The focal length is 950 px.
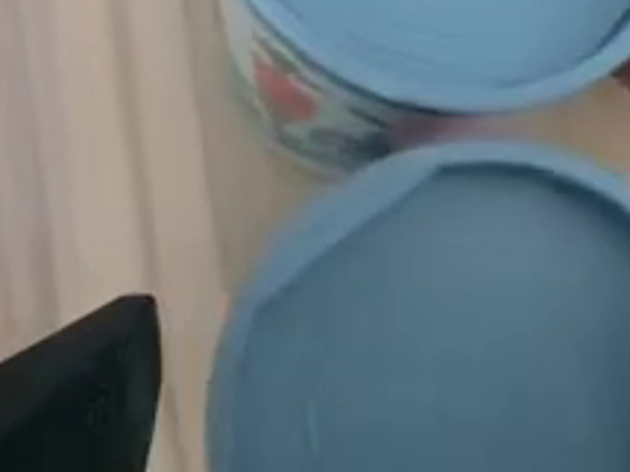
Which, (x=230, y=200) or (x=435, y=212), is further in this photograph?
(x=230, y=200)

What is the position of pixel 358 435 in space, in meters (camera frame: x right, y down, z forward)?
(0.005, 0.023, 0.112)

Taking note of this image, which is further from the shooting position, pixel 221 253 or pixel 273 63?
pixel 221 253

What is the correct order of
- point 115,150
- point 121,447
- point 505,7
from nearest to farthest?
point 121,447, point 505,7, point 115,150

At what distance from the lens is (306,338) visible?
0.111 m

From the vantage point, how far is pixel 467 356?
0.370 feet

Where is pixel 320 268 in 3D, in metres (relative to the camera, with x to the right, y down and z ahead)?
(0.001, 0.004, 0.112)

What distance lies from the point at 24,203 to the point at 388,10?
144 mm

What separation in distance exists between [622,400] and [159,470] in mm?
146

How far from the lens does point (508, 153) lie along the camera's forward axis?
11.1 centimetres

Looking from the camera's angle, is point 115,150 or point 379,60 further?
point 115,150

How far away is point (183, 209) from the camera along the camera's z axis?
237 mm

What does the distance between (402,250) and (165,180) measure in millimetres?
134

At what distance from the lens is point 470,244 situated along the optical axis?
4.44 inches

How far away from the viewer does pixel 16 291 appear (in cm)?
23.3

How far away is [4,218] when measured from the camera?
0.768 feet

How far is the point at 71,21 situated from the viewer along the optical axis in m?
0.237

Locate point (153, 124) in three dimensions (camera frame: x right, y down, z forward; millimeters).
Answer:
(-39, -28, 237)

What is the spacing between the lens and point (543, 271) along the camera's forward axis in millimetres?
113

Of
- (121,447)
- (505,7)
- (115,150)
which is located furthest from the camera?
(115,150)

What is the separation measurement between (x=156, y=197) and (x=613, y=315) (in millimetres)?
145

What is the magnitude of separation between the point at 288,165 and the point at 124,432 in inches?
5.71

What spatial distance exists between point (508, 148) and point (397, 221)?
1.6 cm
